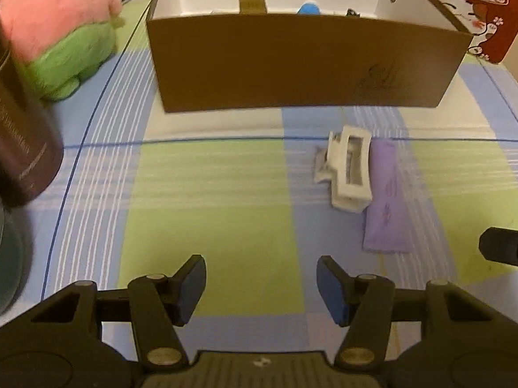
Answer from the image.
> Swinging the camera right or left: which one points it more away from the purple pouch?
left
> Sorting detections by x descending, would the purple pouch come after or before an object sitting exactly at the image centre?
before
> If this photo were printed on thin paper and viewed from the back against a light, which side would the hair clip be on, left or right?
left
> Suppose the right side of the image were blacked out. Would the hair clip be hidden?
yes
